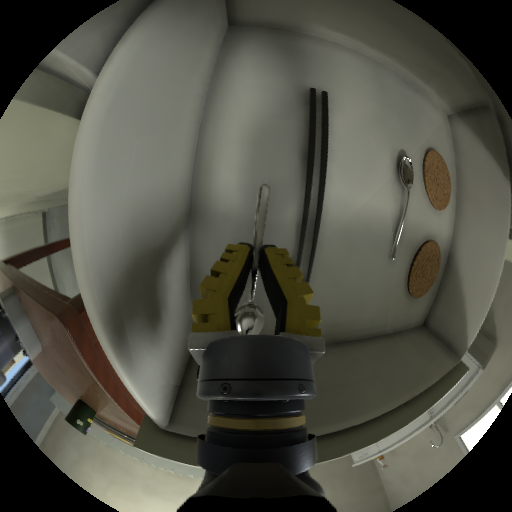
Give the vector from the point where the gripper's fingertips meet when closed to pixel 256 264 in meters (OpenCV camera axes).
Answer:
(0.000, -0.002, 0.009)

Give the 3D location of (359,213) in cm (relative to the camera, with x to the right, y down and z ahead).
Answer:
(11.5, -4.7, 16.6)

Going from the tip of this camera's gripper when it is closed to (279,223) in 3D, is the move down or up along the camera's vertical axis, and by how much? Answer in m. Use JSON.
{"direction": "up", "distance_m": 0.040}

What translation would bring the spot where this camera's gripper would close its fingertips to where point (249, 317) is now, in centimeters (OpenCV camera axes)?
(-0.6, 4.8, 3.2)

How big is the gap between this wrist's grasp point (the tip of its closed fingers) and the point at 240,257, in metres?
0.02

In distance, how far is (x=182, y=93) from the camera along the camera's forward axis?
8.2cm

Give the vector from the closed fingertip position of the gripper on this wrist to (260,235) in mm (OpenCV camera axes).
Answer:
(3, -24, 7)

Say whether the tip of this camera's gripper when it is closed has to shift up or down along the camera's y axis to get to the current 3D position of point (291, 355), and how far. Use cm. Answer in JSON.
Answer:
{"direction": "down", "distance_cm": 2.6}

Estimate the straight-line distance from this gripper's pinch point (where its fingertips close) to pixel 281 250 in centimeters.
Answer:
2.2

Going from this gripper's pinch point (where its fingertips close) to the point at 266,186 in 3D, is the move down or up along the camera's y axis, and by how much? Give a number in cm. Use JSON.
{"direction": "up", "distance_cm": 6.0}

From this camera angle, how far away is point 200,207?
0.16m

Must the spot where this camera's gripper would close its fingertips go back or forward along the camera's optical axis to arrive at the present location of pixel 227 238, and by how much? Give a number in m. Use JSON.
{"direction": "forward", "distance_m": 0.048}

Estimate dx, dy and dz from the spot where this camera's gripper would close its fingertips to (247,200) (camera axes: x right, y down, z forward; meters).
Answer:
(-0.008, -0.061, 0.038)

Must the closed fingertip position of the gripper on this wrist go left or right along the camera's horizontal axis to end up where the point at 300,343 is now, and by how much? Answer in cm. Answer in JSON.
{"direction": "right", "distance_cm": 1.7}

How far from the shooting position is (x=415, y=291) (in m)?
0.19

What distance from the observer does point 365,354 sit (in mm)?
186

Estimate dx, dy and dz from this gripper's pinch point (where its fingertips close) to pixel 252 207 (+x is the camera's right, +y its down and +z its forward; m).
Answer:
(-0.003, -0.055, 0.040)

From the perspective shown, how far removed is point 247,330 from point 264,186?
12.8 cm
